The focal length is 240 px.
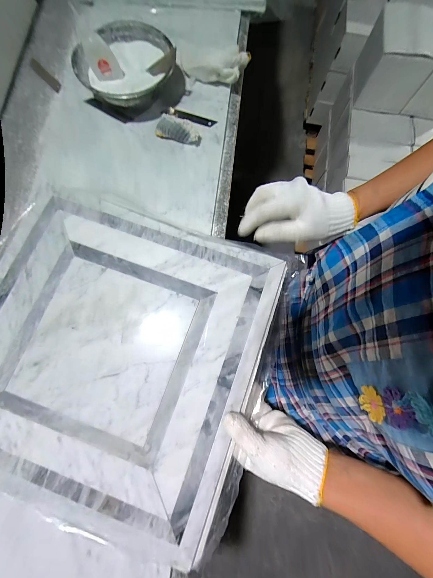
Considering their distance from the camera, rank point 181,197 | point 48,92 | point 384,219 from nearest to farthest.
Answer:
point 384,219
point 181,197
point 48,92

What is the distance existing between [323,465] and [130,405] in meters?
0.246

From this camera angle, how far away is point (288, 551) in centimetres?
96.2

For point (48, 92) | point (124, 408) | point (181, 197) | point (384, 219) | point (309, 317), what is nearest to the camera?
point (384, 219)

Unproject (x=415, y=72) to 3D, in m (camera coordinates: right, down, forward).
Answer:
(0.725, -0.788, 0.875)

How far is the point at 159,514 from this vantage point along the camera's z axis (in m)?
0.288

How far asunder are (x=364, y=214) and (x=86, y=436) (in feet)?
1.519

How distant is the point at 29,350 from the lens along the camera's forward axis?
1.082ft

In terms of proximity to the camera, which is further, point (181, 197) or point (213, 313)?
point (181, 197)

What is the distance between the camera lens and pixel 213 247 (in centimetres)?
36.7

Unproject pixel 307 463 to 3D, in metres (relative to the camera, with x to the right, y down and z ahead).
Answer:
(0.105, 0.202, 0.278)

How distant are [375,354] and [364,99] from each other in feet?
3.745

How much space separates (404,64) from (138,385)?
129.9cm

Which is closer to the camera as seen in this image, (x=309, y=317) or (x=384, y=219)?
(x=384, y=219)

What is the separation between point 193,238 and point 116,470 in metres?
0.322

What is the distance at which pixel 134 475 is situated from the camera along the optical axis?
0.971 feet

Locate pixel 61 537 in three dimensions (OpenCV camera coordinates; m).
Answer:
(-0.186, 0.297, 0.288)

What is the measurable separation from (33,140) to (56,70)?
0.578 ft

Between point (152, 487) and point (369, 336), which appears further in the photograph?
point (152, 487)

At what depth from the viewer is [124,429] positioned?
308 millimetres

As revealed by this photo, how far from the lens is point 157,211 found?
0.391 metres

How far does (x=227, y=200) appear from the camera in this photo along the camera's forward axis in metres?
0.420

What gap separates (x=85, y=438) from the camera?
0.306 m
